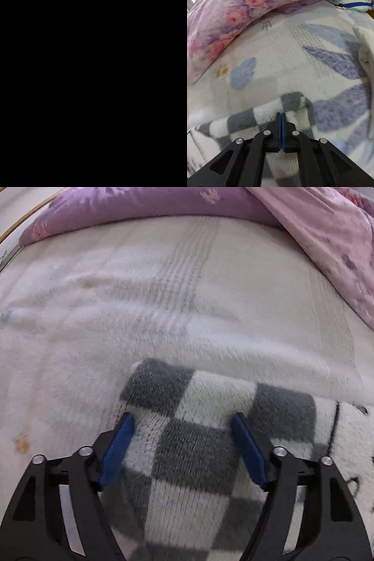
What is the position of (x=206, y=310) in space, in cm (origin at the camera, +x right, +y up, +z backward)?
(1.9, 6.1, -16.4)

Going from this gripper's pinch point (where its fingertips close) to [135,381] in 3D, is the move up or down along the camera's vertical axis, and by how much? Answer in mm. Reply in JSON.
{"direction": "up", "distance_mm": 28}

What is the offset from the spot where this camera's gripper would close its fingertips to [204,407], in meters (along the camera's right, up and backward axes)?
(0.015, 0.009, -0.001)

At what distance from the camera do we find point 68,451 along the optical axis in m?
0.127

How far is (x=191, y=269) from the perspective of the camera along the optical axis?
0.184m

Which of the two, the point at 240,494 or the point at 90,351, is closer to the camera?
the point at 240,494

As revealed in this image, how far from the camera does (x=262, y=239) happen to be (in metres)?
0.206

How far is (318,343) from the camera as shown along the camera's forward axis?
0.496 feet

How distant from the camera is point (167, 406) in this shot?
13.3cm

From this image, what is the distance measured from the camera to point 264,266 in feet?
0.606

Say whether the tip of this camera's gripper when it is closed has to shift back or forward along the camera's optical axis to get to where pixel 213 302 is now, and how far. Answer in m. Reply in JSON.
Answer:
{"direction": "forward", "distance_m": 0.036}

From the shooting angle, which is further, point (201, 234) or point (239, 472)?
point (201, 234)

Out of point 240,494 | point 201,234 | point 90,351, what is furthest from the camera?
point 201,234

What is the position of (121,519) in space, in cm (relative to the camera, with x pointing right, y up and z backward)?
(-5.4, -12.3, -10.4)

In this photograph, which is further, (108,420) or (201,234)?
(201,234)

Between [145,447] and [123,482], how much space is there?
37 millimetres

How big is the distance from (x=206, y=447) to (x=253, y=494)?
0.189ft

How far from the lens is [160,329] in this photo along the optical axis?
15.9 centimetres

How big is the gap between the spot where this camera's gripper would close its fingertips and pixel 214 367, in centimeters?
4.8

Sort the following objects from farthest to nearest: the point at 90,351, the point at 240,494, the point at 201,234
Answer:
the point at 201,234
the point at 90,351
the point at 240,494

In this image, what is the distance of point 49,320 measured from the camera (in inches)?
6.81

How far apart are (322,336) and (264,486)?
17.4cm

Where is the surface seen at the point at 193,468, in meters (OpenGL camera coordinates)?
(0.005, -0.070, -0.118)

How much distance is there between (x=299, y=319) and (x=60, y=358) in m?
0.263

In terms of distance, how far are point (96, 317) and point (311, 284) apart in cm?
27.6

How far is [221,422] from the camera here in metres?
0.128

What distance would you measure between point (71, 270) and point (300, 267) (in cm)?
35.2
